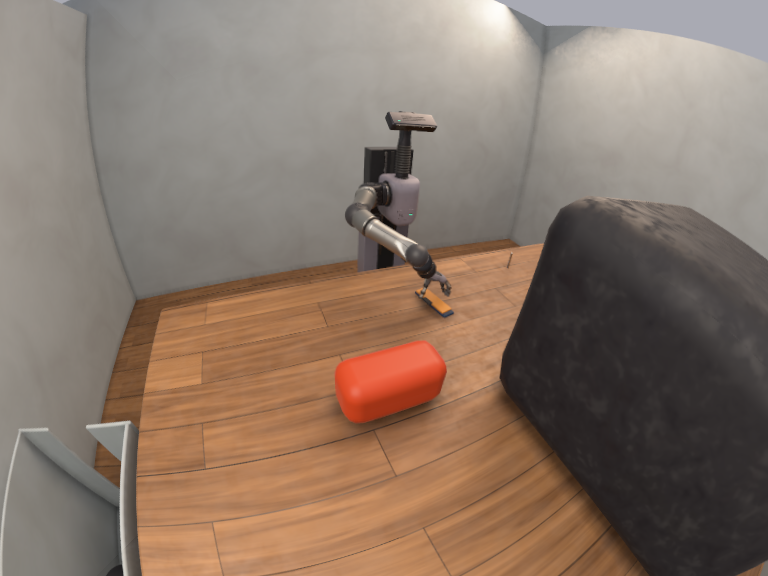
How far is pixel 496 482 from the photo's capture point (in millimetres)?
557

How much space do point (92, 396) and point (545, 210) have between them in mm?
4142

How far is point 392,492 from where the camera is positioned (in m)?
0.541

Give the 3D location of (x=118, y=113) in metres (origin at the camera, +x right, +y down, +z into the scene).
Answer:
(-1.838, -1.208, 1.314)

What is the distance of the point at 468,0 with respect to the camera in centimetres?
175.2

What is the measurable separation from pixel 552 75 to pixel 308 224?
287.2 cm

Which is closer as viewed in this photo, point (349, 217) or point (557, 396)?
point (557, 396)

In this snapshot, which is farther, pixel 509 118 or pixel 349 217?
pixel 509 118

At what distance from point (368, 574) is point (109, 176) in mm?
2640

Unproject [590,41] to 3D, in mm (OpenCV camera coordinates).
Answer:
(1916, -2287, 1732)

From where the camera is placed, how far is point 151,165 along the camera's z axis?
5.391ft

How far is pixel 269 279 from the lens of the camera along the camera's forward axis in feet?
8.149

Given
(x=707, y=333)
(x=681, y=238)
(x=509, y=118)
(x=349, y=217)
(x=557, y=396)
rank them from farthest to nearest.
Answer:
1. (x=509, y=118)
2. (x=349, y=217)
3. (x=557, y=396)
4. (x=681, y=238)
5. (x=707, y=333)

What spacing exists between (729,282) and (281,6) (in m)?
2.542

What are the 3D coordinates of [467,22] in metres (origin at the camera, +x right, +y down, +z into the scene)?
(0.718, -2.284, 1.884)

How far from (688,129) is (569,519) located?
2680 millimetres

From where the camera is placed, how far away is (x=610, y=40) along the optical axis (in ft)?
5.084

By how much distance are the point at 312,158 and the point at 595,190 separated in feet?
8.246

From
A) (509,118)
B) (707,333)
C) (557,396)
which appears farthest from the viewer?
(509,118)

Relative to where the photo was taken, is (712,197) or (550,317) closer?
(550,317)

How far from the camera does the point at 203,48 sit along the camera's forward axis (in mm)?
1361

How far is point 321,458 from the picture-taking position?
1.957 feet

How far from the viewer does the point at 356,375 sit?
0.633 m
